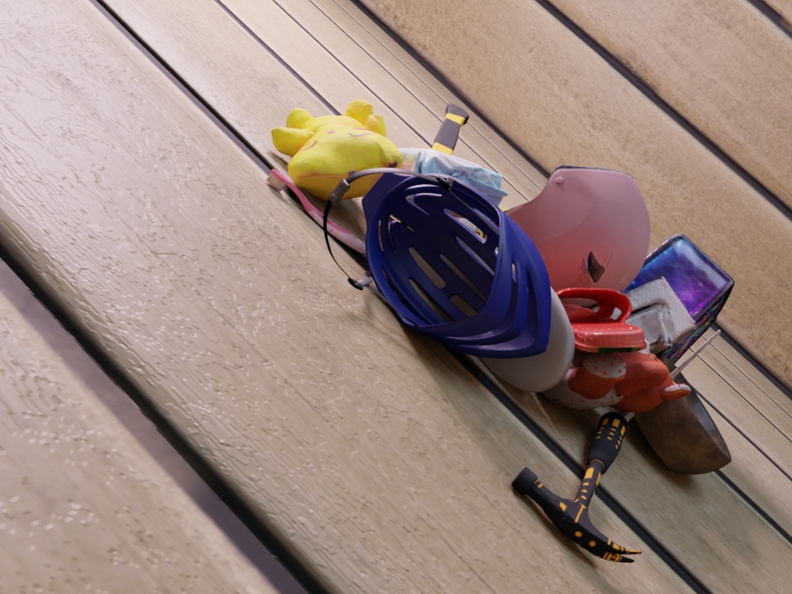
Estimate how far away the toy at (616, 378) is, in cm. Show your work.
Edges: (543, 393), (690, 388)
Real span across the line of sight ≈ 17.0 cm
Span in pixels = √((690 − 543)² + (393 − 388)²) = 147 px
Focal length ≈ 800 px
Distance = focal length × real span / span in pixels = 800 × 17.0 / 147 = 92.5 cm
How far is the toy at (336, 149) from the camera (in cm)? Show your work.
Edges: (275, 149), (398, 149)
Real span across the line of sight ≈ 14.5 cm
Span in pixels = 398 − 275 = 123 px
Distance = focal length × real span / span in pixels = 800 × 14.5 / 123 = 94.3 cm
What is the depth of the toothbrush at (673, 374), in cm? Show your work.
Edges: (625, 419), (721, 330)
Real span across the line of sight ≈ 16.2 cm
Span in pixels = √((721 − 625)² + (419 − 330)²) = 131 px
Distance = focal length × real span / span in pixels = 800 × 16.2 / 131 = 98.9 cm
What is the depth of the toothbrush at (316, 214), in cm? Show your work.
Edges: (270, 174), (365, 251)
Real span across the line of sight ≈ 13.1 cm
Span in pixels = √((365 − 270)² + (251 − 174)²) = 122 px
Distance = focal length × real span / span in pixels = 800 × 13.1 / 122 = 85.9 cm
